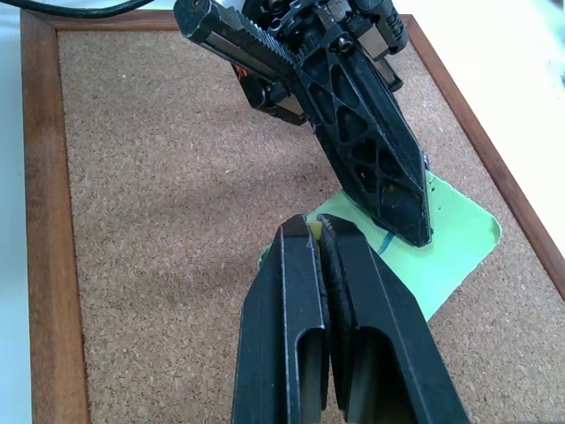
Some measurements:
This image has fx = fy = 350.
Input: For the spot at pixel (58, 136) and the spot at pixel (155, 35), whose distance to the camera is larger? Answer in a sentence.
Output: I'd go with the spot at pixel (155, 35).
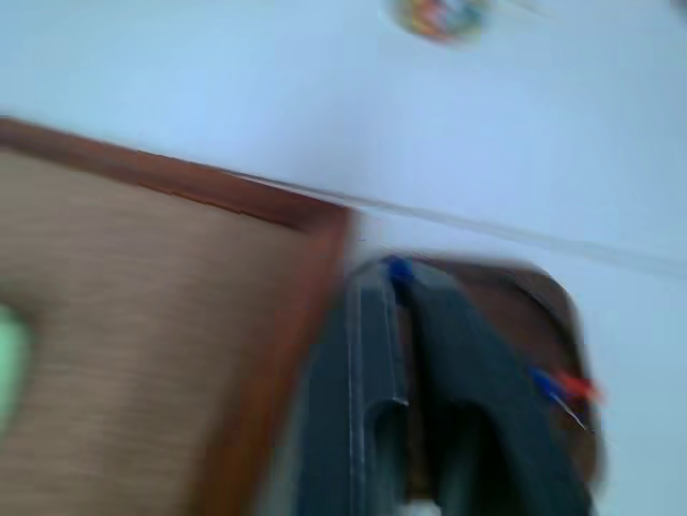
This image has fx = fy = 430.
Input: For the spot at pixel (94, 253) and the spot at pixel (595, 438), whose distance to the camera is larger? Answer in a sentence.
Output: I'd go with the spot at pixel (94, 253).
